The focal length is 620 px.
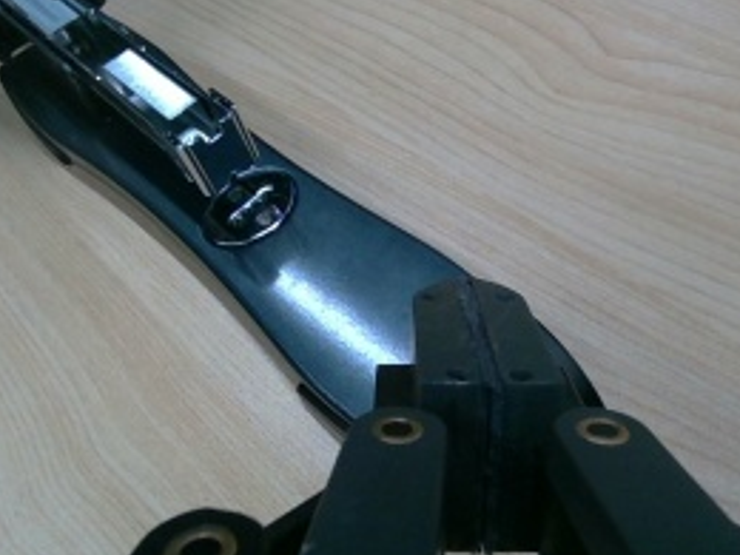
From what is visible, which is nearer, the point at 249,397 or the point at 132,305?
the point at 249,397

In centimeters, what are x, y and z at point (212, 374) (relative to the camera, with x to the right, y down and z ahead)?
(-4.2, 2.6, 16.9)

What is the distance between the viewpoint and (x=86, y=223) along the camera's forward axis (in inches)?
8.22

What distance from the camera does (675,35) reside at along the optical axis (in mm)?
204

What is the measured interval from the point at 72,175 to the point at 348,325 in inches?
5.13

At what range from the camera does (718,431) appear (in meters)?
0.134

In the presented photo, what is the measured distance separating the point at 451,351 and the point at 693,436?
0.281 ft

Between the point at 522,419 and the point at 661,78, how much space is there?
0.164 meters

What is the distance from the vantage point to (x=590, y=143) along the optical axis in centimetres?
18.6

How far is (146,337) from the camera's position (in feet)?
0.589

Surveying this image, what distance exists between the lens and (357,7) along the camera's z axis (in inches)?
9.63

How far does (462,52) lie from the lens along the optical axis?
8.61 inches

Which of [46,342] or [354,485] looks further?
[46,342]

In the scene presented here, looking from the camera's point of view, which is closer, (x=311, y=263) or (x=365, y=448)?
(x=365, y=448)

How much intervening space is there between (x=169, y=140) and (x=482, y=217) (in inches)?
3.40

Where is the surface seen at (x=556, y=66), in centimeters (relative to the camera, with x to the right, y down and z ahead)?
(6.3, -7.1, 20.6)

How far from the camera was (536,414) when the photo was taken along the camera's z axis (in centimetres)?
7.4

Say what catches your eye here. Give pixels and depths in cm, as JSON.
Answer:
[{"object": "round anvil plate", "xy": [251, 206], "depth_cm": 17.6}, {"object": "shiny open channel", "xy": [143, 95], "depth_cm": 16.8}]
